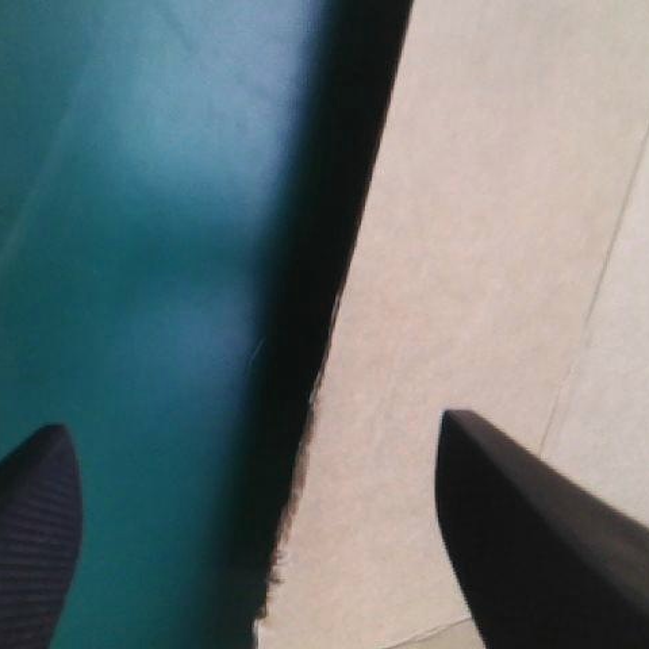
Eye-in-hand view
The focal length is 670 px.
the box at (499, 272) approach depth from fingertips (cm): 8.5
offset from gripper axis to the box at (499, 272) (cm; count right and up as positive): [7.3, 0.7]
